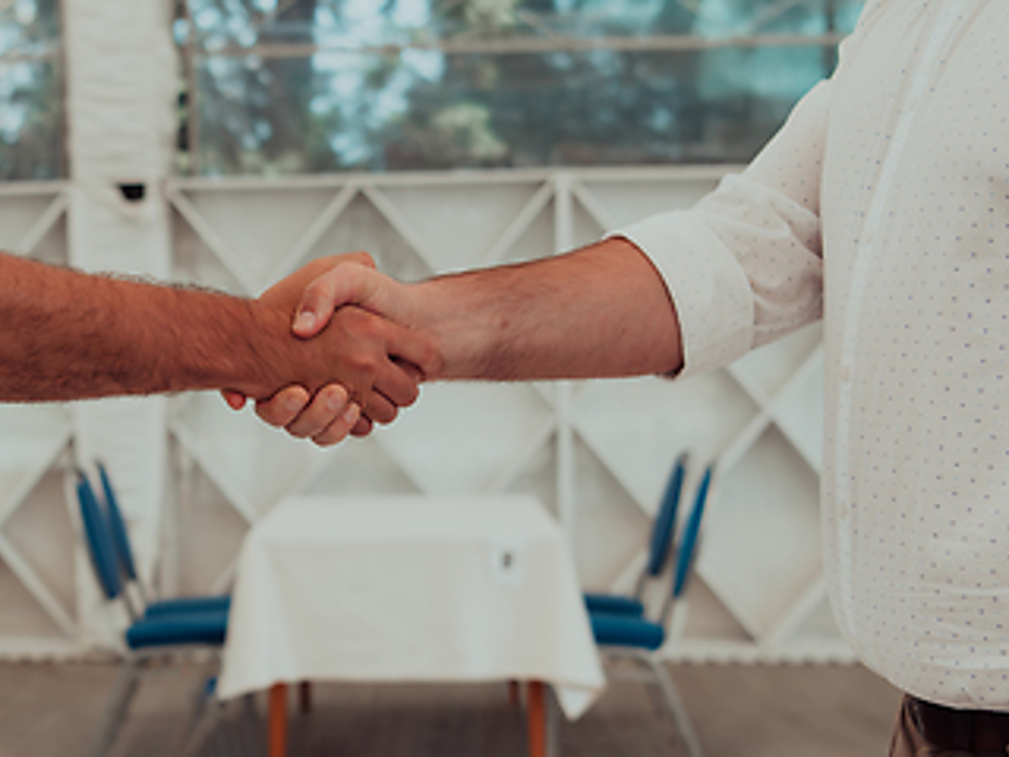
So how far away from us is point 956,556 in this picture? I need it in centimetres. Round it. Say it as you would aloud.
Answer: Ninety-nine centimetres
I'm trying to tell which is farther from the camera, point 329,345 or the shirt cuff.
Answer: Point 329,345
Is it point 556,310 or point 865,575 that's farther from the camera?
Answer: Point 556,310
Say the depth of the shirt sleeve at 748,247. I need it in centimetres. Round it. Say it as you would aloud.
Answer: One hundred twenty-one centimetres
